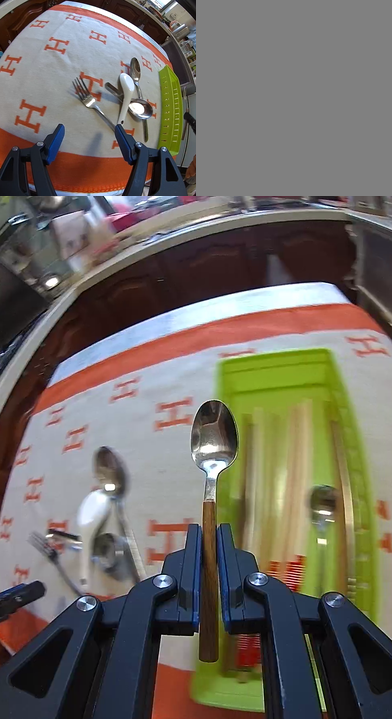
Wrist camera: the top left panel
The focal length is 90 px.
Distance of the white ceramic spoon @ <126, 90> from the lens? Tell me briefly. Around 17.6 cm.
Check whether the point at <30, 107> lies at a greater depth than the point at <111, 111>. (yes/no) no
I want the one farther from the camera, the fork @ <87, 99> or the point at <136, 38>. Tell me briefly. The point at <136, 38>, by depth.
How far is the point at <61, 150> from where the picture was taken? Tell me briefly. It's roughly 12.1 cm from the lens.
Give me the depth of the point at <52, 167>. Tell me briefly. 10.7 cm from the camera.
Please report the distance between the lens and the point at <21, 142>. Tell me briefly. I'd estimate 9.7 cm.
